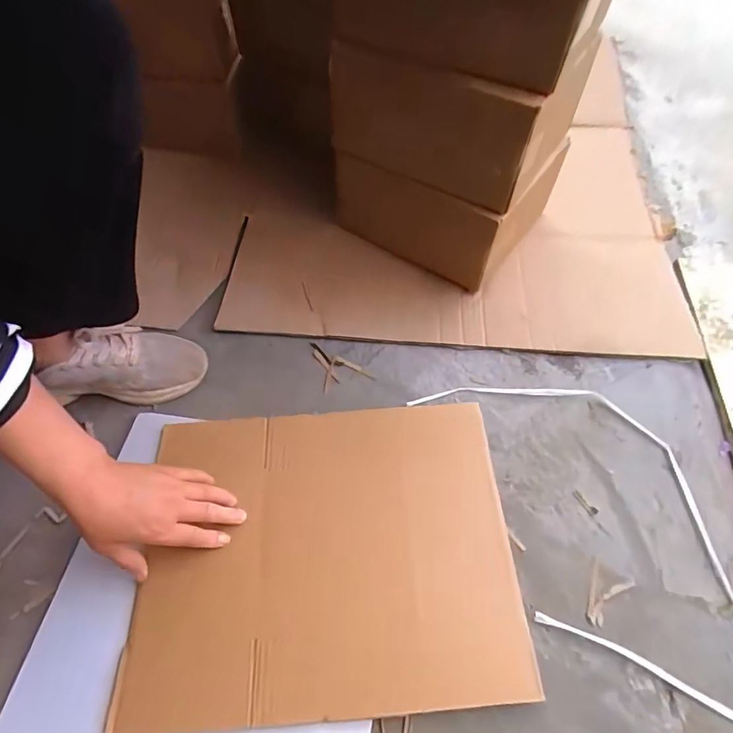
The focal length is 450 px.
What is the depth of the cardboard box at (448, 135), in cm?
60.9
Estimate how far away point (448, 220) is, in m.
0.640
